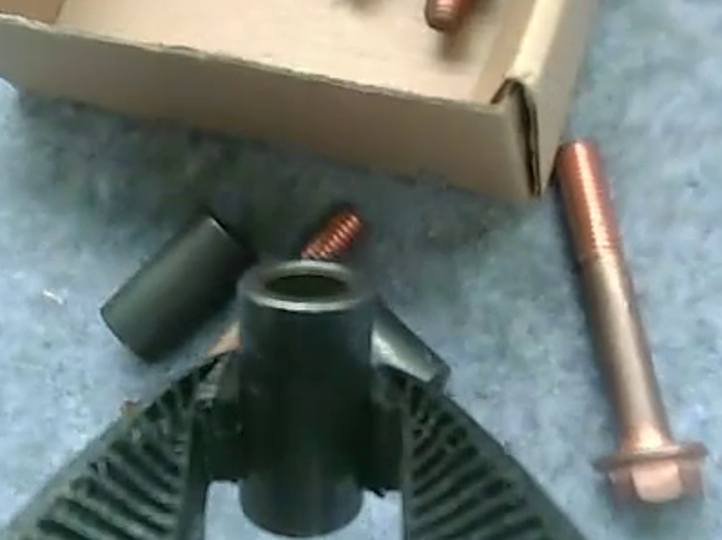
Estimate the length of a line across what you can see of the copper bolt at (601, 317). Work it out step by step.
Actual size ≈ 6.2 cm
Edge pixels: (564, 214), (666, 500)
Size in pixels = √((666 − 564)² + (500 − 214)²) = 304 px
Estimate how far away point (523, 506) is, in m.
0.091
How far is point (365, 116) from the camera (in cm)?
16.1
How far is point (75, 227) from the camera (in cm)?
21.5
